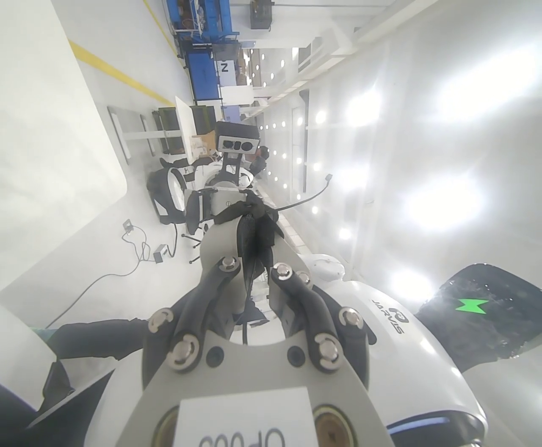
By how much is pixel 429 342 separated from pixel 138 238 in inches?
82.60

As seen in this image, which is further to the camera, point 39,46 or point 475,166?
point 475,166

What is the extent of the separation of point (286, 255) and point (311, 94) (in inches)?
274.46

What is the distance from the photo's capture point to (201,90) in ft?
16.673

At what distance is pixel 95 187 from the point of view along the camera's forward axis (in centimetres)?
45.3

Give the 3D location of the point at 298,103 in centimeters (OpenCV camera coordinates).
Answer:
(123.2, -386.3, 612.7)

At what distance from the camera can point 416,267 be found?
397.0 cm

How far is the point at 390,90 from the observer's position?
157.49 inches

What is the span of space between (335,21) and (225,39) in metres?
2.646

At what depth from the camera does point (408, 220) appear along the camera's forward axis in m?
3.987

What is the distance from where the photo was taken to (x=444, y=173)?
3390mm

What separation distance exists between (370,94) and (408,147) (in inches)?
61.56

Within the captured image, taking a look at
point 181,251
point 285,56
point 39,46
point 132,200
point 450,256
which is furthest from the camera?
point 285,56

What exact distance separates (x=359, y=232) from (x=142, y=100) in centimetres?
522.8

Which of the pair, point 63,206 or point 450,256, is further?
point 450,256

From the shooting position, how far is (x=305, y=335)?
0.067 meters

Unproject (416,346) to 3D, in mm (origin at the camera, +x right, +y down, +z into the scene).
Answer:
(258, 206, 312)

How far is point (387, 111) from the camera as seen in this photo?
4.107 m

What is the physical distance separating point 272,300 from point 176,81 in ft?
16.920

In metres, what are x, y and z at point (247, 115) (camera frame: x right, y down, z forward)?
(-0.455, -3.762, 6.675)

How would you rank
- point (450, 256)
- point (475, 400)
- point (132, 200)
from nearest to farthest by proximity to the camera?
point (475, 400)
point (132, 200)
point (450, 256)

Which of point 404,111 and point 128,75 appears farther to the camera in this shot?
point 404,111

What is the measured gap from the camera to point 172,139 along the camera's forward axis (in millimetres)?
2726
